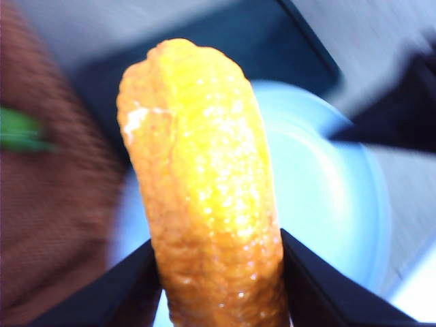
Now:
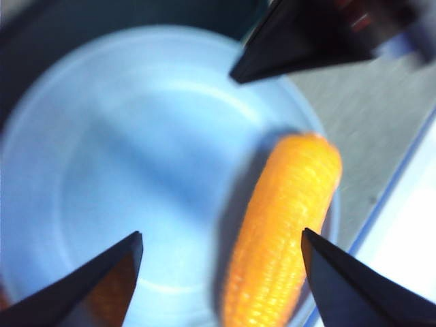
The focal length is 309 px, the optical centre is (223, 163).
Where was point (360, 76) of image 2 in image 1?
[406, 159]
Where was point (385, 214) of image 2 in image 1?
[406, 290]
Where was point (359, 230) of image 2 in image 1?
hidden
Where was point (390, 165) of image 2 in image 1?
[418, 246]
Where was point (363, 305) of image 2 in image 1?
on the gripper
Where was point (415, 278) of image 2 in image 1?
out of view
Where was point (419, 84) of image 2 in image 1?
out of view
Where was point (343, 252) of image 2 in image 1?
on the gripper
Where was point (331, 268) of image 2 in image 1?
on the gripper
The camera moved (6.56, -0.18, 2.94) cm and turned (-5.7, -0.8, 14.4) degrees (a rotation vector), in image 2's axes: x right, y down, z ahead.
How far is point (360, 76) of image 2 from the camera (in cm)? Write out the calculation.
Same point in image 1: (406, 159)
Lens distortion: small
Without the rotation = (406, 159) rotated by (5.7, 0.8, -14.4) degrees = (404, 81)
Parallax in x = 404 - 360 = 44 px
Pixels from centre = 404 - 223 = 181 px
Depth = (focal length × move right - pixels from centre × move ahead) / parallax = (309 × 6.56 - 181 × 2.94) / 44 = (2027.04 - 532.14) / 44 = 1494.9 / 44 = 34.0 cm
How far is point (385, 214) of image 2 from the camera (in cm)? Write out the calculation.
Same point in image 1: (406, 290)
Lens distortion: small
Without the rotation = (406, 290) rotated by (5.7, 0.8, -14.4) degrees = (428, 208)
Parallax in x = 428 - 385 = 43 px
Pixels from centre = 428 - 223 = 205 px
Depth = (focal length × move right - pixels from centre × move ahead) / parallax = (309 × 6.56 - 205 × 2.94) / 43 = (2027.04 - 602.7) / 43 = 1424.34 / 43 = 33.1 cm
